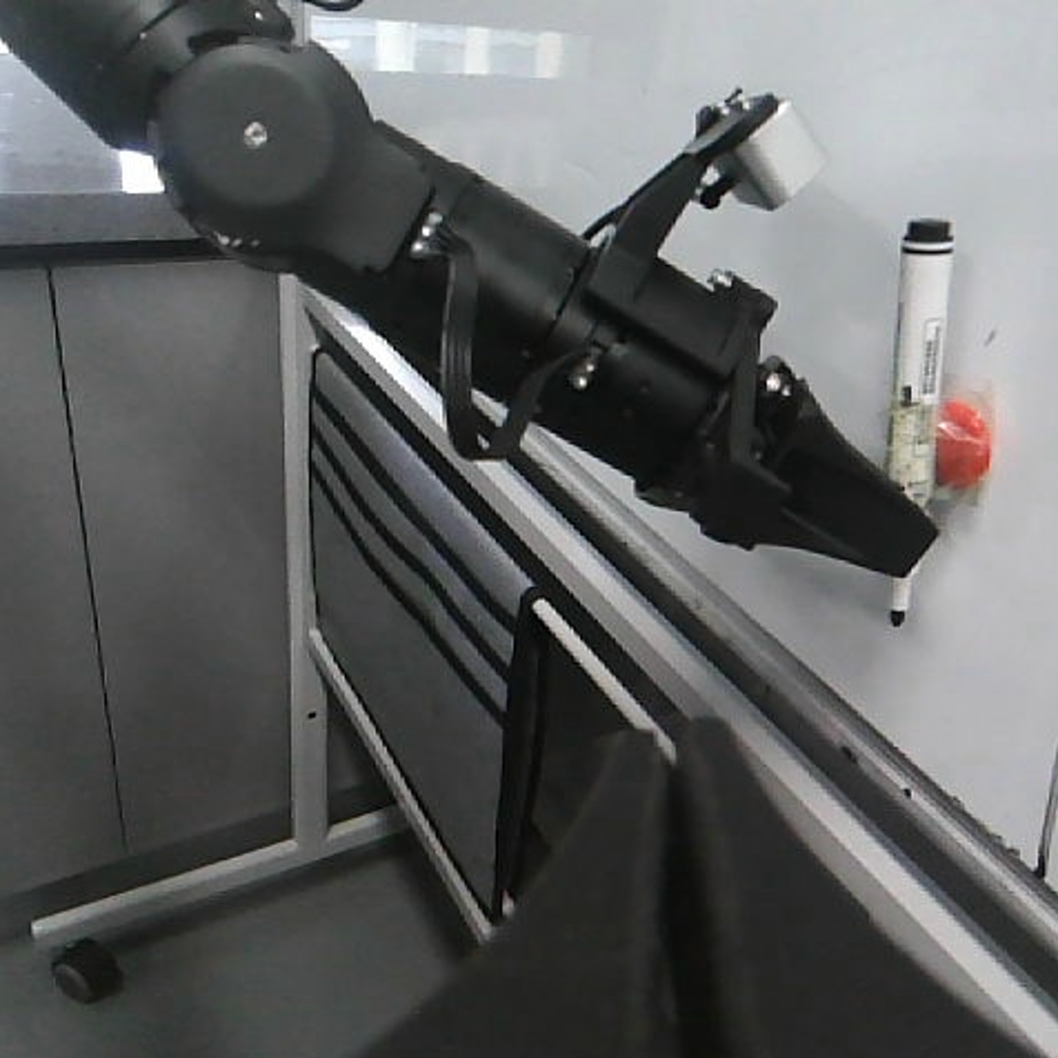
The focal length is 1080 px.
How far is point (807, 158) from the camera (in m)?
0.302
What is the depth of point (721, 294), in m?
0.322
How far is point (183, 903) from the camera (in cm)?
122.0
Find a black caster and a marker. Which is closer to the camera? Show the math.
Black caster: pixel (85, 967), depth ≈ 114.9 cm
Marker: pixel (925, 265), depth ≈ 33.9 cm
Depths: 33.9 < 114.9
Closer: marker
